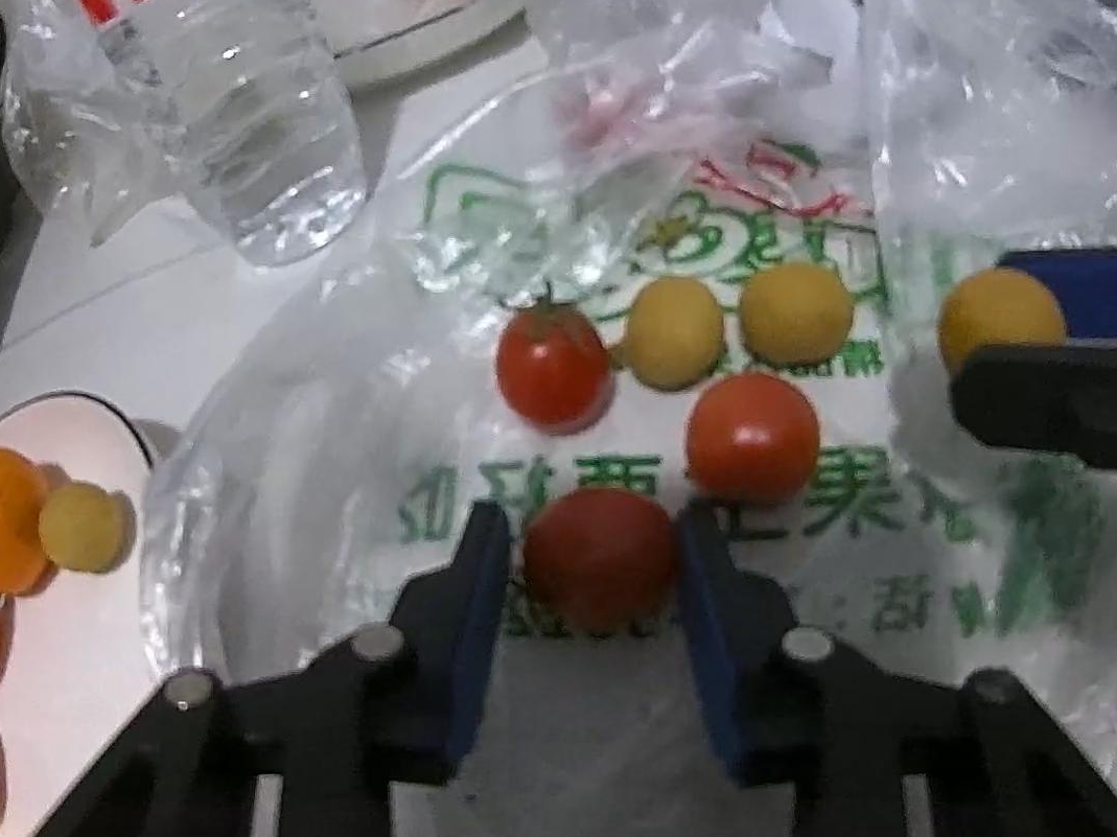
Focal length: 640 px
(1) If the red tomato at (600, 571) were pushed directly away from the yellow fruit at (998, 319), would it move to the right or left in the image?
Solution: left
(2) If the stemmed tomato at (552, 367) is pushed straight away from the yellow fruit at (998, 319), which way does the stemmed tomato at (552, 367) slide in the image, right or left?
Solution: left
